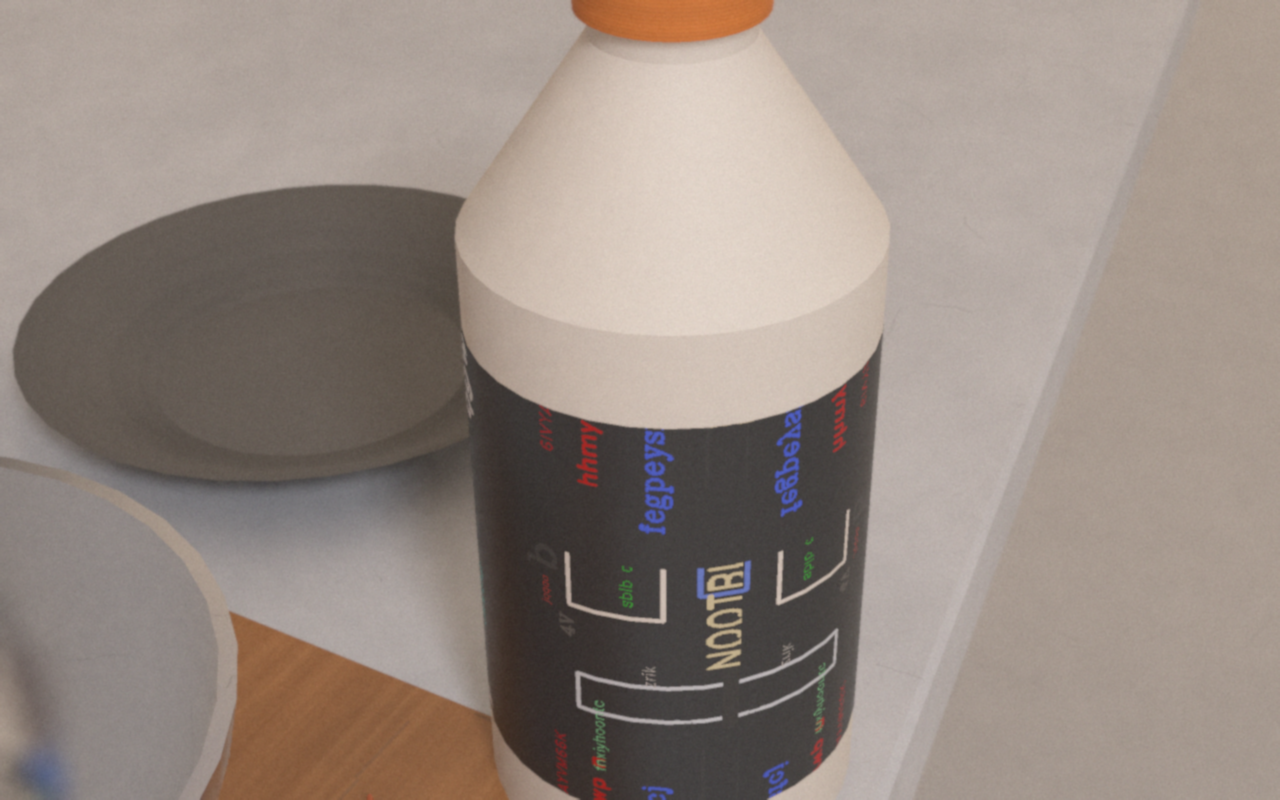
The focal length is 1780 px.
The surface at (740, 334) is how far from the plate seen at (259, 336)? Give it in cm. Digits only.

23.8

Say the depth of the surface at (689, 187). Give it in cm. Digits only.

25.6

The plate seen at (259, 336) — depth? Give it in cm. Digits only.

46.6

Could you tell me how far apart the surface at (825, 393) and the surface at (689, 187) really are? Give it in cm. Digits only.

4.0

